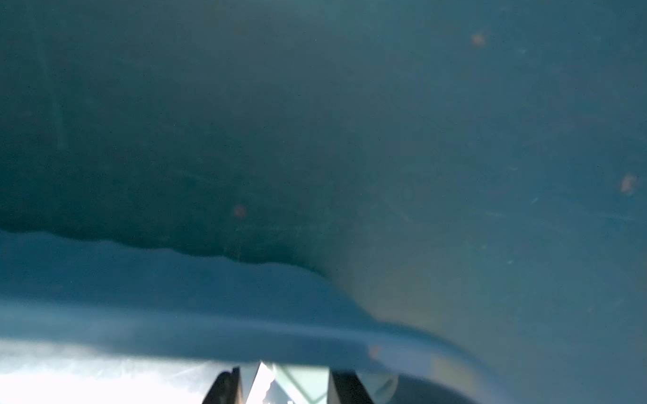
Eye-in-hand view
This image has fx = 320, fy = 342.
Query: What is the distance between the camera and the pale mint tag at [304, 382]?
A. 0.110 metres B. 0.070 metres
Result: A
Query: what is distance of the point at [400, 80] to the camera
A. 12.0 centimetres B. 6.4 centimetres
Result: A
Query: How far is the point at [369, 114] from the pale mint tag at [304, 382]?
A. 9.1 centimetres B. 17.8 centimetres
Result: A
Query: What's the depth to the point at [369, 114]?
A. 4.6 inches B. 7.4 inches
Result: A
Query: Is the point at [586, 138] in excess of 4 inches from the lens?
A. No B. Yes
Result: B
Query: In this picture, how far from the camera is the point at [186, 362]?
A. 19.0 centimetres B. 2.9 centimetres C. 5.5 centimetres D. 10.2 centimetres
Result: D
